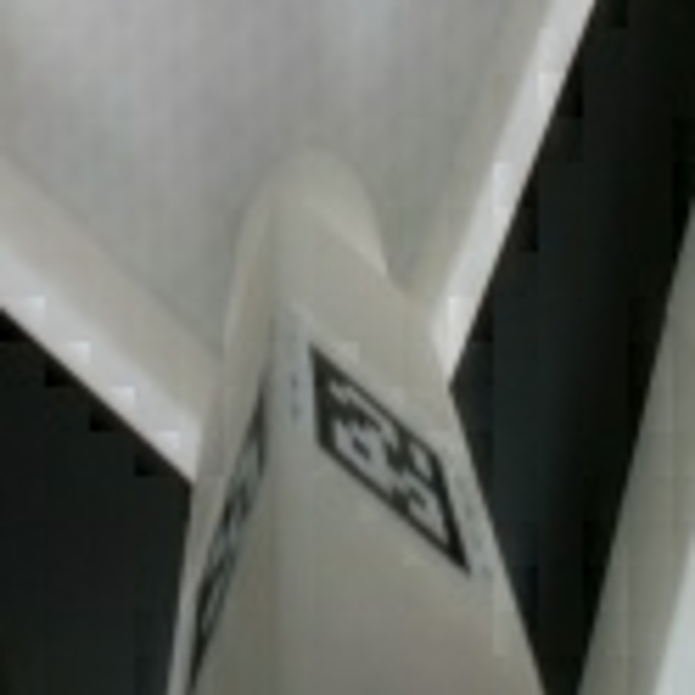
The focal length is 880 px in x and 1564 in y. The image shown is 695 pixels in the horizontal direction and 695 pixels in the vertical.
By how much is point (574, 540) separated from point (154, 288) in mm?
102

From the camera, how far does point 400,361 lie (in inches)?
5.07

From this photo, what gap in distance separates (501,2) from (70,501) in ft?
0.374

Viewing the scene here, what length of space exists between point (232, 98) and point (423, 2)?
0.041 metres

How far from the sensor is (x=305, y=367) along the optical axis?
10.4cm

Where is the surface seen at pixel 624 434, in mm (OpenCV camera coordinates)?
(63, 11, 206)

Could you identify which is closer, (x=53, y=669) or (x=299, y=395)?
(x=299, y=395)

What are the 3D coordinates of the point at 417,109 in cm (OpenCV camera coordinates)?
(1.5, -2.8, 18.6)

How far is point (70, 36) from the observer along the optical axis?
17.9 centimetres

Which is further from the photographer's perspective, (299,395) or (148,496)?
(148,496)

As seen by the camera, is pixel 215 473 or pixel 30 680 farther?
pixel 30 680

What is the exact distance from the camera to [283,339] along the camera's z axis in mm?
106

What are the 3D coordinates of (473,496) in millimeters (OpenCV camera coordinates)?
(16, 10, 113)

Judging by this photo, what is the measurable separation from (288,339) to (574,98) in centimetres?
10.6

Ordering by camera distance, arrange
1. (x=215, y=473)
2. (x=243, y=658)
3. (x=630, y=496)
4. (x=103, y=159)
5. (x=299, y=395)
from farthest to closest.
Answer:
(x=630, y=496) > (x=103, y=159) > (x=215, y=473) > (x=299, y=395) > (x=243, y=658)

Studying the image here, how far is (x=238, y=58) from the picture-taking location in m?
0.182

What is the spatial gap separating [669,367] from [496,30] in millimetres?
57

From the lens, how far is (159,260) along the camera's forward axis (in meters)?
0.189

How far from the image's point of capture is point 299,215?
0.140m

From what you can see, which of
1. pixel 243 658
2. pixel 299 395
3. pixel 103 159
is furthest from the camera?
pixel 103 159

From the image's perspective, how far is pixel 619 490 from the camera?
0.209 metres

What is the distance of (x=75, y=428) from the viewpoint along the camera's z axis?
0.650 feet

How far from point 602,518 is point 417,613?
0.454ft
